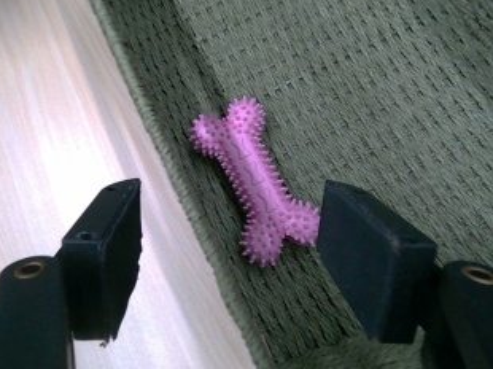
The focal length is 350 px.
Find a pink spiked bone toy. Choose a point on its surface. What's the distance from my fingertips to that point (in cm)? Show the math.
Where the fingertips would meet: at (224, 198), depth ≈ 11.2 cm
Pink spiked bone toy: at (226, 139), depth ≈ 24.4 cm
Forward = object depth - fingertip depth = 24.4 - 11.2 = 13.2 cm
Right of the fingertips ≈ 1.2 cm
Down from the fingertips ≈ -3.4 cm
Total distance = √(forward² + right² + down²) = √(13.2² + 1.2² + (-3.4)²) = 13.7 cm
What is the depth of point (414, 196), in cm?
24.6
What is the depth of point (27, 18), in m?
0.34
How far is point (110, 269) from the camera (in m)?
0.07
